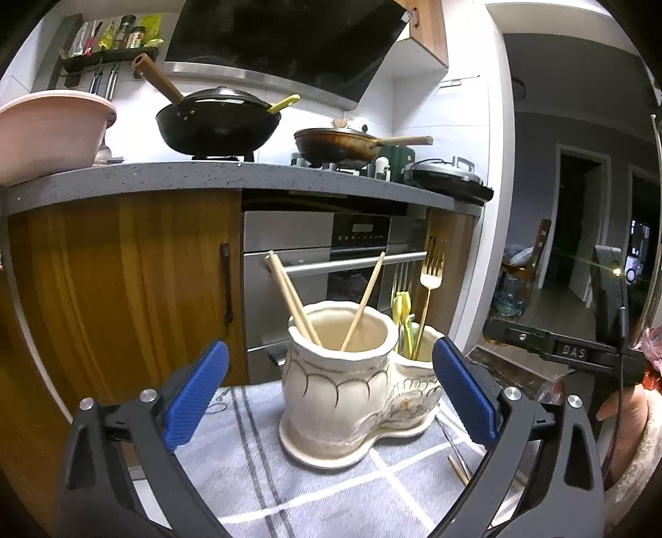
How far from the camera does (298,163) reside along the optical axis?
99.4cm

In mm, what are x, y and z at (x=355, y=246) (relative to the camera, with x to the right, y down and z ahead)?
(66, -59, 611)

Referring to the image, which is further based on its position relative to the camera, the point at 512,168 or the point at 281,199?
the point at 512,168

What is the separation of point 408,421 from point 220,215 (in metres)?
0.406

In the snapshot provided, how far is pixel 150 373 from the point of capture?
0.379 meters

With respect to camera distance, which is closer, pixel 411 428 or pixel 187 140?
pixel 411 428

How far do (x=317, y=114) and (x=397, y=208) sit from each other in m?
0.677

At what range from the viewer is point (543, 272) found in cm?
247.7

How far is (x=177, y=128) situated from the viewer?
45.1 centimetres

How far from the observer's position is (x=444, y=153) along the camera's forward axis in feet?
3.551

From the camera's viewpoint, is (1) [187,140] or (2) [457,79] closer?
(1) [187,140]

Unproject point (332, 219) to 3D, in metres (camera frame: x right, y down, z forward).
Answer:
(0.010, -0.112, 0.547)

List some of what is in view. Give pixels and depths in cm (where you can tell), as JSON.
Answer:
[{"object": "long grey counter", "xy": [207, 176], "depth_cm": 33.9}, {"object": "brown pan", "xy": [335, 145], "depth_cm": 74.5}, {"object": "shiny oven", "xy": [323, 256], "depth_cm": 55.9}, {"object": "big black wok", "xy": [217, 124], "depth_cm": 47.9}, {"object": "pink bowl", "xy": [50, 128]}, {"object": "cream holder", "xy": [356, 393], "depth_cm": 16.5}]

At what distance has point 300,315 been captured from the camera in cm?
18.3

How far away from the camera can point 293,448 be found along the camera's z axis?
0.203 meters

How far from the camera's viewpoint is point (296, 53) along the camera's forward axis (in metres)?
0.729

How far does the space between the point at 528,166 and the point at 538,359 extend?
2.698 m

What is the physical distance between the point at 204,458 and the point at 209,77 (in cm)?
109.3
